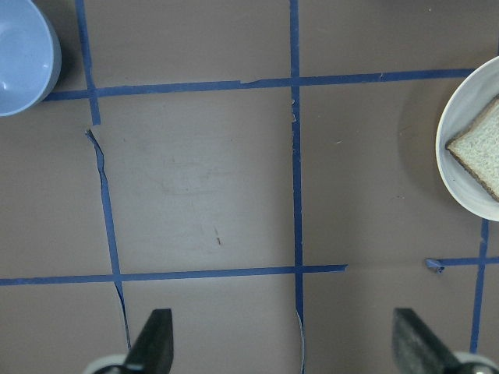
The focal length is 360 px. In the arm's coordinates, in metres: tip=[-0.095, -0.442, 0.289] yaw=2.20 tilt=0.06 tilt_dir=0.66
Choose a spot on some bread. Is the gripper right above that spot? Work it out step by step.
Bread: pixel (473, 147)
Going straight down, the gripper lands at: (262, 193)
Offset right in the image ≈ 0.247 m
Offset up in the image ≈ 0.053 m
Image right, in the arm's axes = (cos(yaw), sin(yaw)) = (cos(2.20), sin(2.20)) = (-0.589, 0.808)
Image up, in the arm's axes = (-sin(yaw), cos(yaw)) = (-0.808, -0.589)
Move = offset right × image right + offset up × image up = 0.247 × (-0.589, 0.808) + 0.053 × (-0.808, -0.589) = (-0.188, 0.168) m
New position = tip + move = (-0.095, -0.442) + (-0.188, 0.168) = (-0.283, -0.274) m
Length of the move = √((-0.188)² + 0.168²) = 0.252 m
Lined up (within 0.02 m)? 0.252 ≥ 0.02, so no
